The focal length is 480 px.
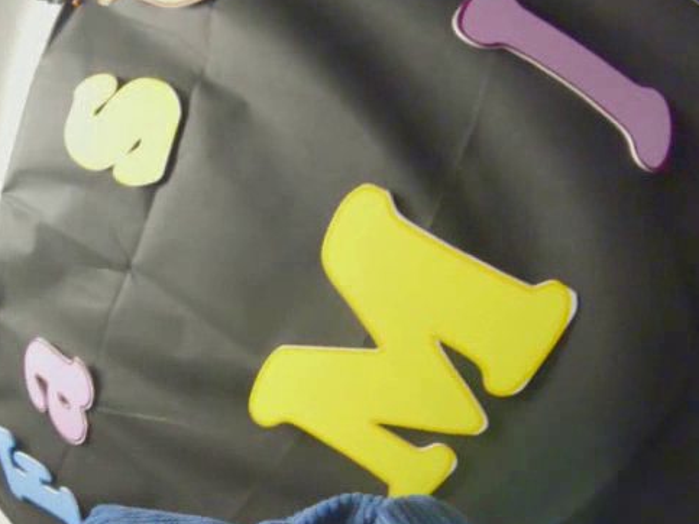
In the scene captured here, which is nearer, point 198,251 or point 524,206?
point 524,206

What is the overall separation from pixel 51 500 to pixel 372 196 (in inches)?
39.10

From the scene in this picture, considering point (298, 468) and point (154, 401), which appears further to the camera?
point (154, 401)

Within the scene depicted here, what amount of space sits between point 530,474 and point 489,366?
0.482ft

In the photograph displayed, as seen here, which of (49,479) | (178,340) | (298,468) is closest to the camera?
(298,468)

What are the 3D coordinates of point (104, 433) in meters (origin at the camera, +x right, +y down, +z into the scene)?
(-0.425, 0.347, 0.696)

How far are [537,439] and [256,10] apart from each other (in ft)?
2.258

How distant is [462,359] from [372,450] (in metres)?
0.163

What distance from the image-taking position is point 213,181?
0.620 metres

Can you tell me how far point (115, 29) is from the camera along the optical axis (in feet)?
2.212

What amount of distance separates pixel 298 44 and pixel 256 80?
84 millimetres

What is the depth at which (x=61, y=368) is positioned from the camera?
29.13 inches

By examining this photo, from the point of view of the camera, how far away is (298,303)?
0.563 meters

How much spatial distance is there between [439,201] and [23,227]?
77.6cm

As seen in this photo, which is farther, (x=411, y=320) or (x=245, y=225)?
(x=245, y=225)

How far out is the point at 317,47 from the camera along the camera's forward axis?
553mm

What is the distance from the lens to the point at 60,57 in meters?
0.728

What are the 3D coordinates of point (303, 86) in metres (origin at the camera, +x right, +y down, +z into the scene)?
(-0.038, -0.255, 0.566)

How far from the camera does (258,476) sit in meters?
0.573

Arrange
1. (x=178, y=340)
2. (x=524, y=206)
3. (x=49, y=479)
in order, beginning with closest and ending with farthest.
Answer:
(x=524, y=206)
(x=178, y=340)
(x=49, y=479)

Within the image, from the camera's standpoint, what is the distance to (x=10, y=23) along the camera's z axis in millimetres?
1208

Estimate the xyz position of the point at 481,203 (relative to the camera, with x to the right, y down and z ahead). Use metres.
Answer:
(0.145, -0.074, 0.489)

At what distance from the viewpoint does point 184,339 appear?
0.635 m
